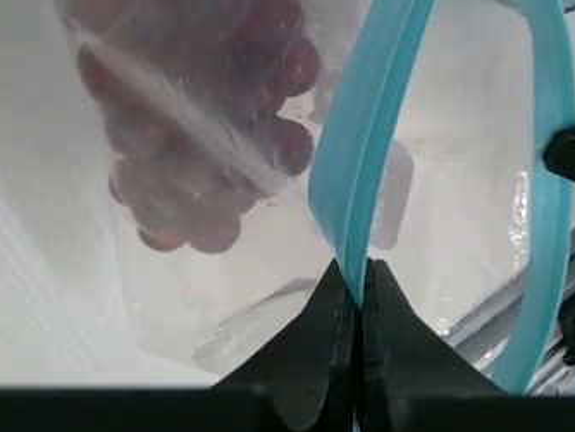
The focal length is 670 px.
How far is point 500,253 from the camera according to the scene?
0.50 m

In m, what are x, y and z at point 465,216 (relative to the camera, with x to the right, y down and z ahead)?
(0.130, 0.000, 0.479)

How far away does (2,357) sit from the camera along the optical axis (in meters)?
0.37

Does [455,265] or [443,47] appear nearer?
[443,47]

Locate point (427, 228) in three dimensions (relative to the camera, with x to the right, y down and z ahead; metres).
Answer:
(0.099, 0.008, 0.466)

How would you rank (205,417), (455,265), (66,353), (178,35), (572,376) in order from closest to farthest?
(205,417) → (178,35) → (66,353) → (455,265) → (572,376)

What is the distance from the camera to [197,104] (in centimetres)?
21.0

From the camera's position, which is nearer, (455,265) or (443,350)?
(443,350)

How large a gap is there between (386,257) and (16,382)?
0.759 ft

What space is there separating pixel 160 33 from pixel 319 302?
128 millimetres

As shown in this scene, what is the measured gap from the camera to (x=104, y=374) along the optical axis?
39.1 centimetres

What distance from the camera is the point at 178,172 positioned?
221mm

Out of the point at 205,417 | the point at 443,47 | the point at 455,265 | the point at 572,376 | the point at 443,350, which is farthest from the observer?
the point at 572,376

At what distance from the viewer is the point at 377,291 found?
119mm

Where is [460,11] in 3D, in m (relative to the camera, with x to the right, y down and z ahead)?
(0.118, -0.140, 0.443)

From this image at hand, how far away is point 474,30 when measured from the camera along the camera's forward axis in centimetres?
45.0

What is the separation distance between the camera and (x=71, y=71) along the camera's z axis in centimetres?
35.2

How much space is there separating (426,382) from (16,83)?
314mm

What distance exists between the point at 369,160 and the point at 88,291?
0.32m

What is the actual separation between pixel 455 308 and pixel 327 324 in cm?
41.0

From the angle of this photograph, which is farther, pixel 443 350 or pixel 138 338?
pixel 138 338

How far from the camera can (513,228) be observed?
501 mm
